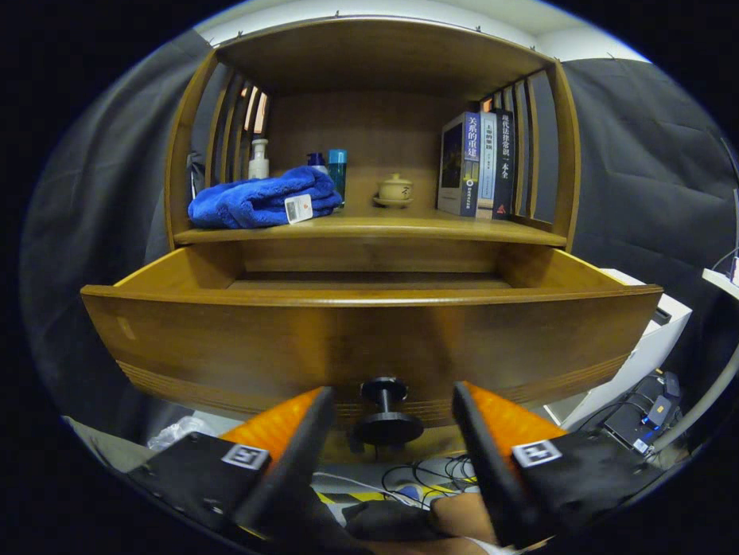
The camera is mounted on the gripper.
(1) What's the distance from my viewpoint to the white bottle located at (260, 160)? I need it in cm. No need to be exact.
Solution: 51
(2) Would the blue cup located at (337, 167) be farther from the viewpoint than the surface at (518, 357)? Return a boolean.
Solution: true
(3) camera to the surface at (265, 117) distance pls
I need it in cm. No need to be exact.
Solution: 55
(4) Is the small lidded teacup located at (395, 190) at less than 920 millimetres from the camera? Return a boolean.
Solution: true
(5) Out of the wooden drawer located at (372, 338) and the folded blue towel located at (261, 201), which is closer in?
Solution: wooden drawer
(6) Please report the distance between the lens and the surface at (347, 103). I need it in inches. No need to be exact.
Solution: 22
